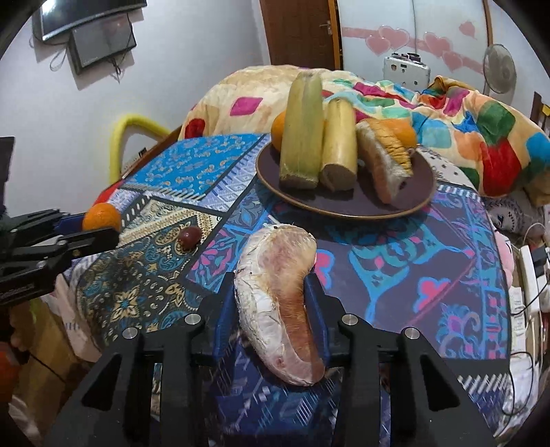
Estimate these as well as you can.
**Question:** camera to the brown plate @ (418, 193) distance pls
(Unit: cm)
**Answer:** 16 centimetres or so.

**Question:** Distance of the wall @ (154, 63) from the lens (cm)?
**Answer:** I'd say 95 centimetres.

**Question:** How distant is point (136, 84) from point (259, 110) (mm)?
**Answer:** Roughly 1069 millimetres.

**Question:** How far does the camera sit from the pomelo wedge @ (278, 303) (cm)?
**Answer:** It's about 10 centimetres away.

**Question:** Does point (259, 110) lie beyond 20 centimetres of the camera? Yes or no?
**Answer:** Yes.

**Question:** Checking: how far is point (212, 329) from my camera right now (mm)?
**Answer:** About 74 millimetres.

